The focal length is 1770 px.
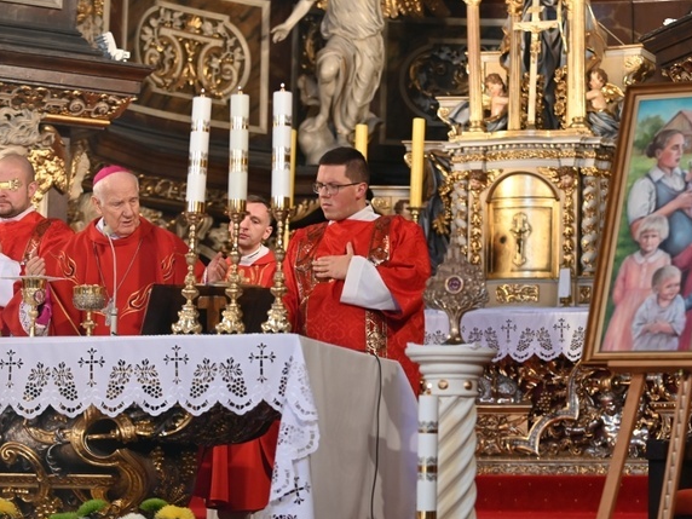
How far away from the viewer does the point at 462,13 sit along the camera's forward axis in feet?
41.0

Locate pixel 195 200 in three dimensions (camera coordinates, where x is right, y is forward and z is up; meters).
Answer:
(-0.52, 6.16, 0.21)

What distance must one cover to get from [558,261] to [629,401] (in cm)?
469

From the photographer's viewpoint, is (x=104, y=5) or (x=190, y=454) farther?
(x=104, y=5)

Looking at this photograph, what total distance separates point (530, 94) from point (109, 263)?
4.18m

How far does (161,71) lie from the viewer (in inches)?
452

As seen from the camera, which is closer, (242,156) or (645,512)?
(242,156)

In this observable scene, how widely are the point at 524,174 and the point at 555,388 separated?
1.58 metres

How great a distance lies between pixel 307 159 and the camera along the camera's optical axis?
11938 millimetres

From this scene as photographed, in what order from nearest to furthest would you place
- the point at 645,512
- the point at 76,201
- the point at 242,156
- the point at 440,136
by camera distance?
the point at 242,156, the point at 645,512, the point at 76,201, the point at 440,136

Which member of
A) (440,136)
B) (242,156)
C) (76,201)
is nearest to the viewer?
(242,156)

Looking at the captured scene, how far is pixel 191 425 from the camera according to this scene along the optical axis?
6037 mm

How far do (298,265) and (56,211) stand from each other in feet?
7.66

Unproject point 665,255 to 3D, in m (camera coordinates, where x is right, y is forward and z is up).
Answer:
(1.06, 5.89, 0.01)

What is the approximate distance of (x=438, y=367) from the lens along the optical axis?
21.5ft

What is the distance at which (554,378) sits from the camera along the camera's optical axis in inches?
379

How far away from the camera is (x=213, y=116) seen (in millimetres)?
11810

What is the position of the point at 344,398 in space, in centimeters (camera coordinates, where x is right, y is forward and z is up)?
(-1, 632, -50)

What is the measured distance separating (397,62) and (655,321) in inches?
269

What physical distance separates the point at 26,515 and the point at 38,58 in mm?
3652

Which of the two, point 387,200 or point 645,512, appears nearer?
point 645,512

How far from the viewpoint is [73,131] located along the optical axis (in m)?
9.62

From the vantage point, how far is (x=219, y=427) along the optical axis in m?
6.08
